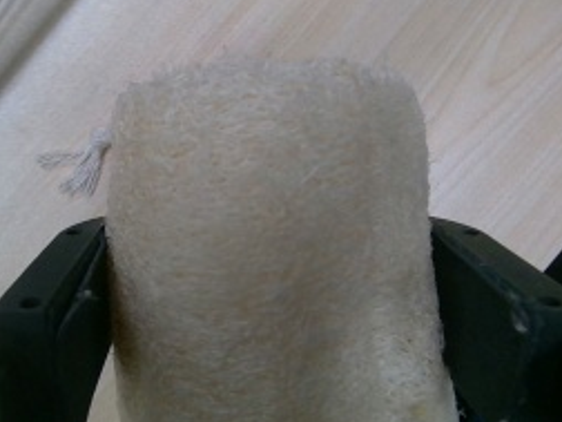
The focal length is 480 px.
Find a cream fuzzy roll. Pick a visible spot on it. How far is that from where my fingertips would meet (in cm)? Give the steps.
Where the fingertips would meet: at (264, 246), depth ≈ 11.2 cm
Cream fuzzy roll: at (273, 275), depth ≈ 7.7 cm
Forward = object depth - fingertip depth = 7.7 - 11.2 = -3.5 cm
Right of the fingertips ≈ -0.2 cm
Down from the fingertips ≈ 0.3 cm
Total distance = √(forward² + right² + down²) = √((-3.5)² + (-0.2)² + 0.3²) = 3.5 cm
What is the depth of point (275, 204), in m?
0.08
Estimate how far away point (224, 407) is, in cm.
7.7
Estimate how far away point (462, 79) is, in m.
0.17
